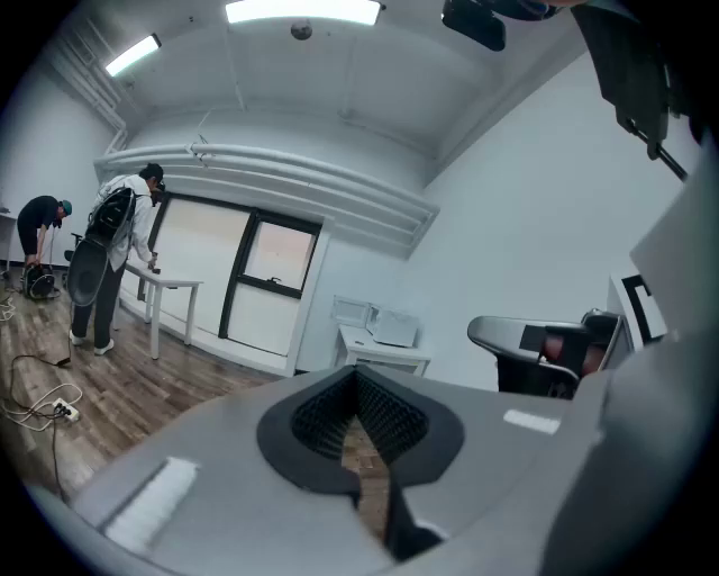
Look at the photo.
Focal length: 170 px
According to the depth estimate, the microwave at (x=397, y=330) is 1.19 meters from the camera.
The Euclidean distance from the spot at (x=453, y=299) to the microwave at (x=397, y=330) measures 0.44 meters.
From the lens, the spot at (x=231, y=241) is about 1.76 meters away.
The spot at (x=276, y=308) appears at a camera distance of 1.83 meters.
